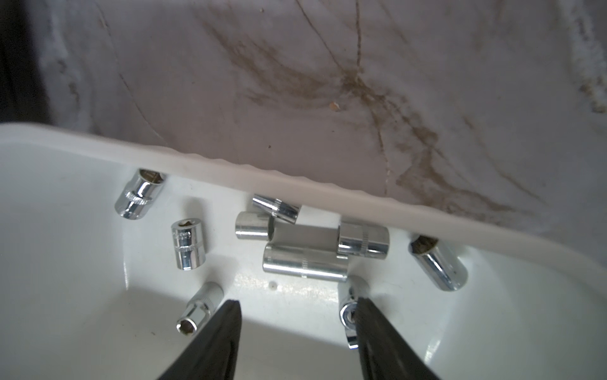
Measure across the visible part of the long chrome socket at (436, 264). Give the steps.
True size ~ 1.6 cm
Opposite edges: (426, 273), (452, 252)
Size in the image = sqrt((452 - 426)**2 + (273 - 252)**2) = 33 px
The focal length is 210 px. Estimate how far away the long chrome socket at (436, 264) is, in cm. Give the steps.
Distance = focal length * true size / size in the image = 210 * 1.6 / 33 = 10.2 cm
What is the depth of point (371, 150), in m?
0.117
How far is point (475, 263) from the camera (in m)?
0.113
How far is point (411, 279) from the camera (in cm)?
12.6
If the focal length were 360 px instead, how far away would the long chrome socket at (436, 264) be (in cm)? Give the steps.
Distance = focal length * true size / size in the image = 360 * 1.6 / 33 = 17.5 cm
